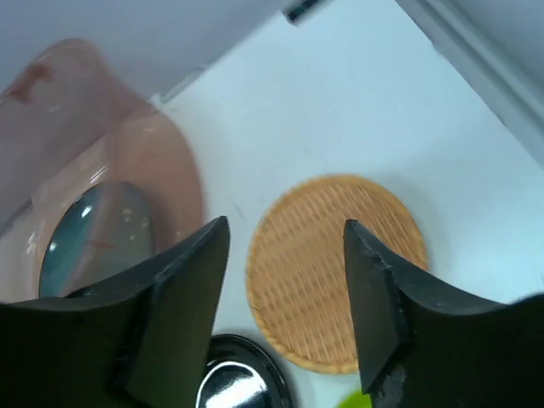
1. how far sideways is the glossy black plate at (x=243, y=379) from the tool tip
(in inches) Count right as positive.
-1.9
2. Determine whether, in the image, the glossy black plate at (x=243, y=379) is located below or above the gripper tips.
below
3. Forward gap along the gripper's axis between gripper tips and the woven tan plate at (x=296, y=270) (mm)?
78
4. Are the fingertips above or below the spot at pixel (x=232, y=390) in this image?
above
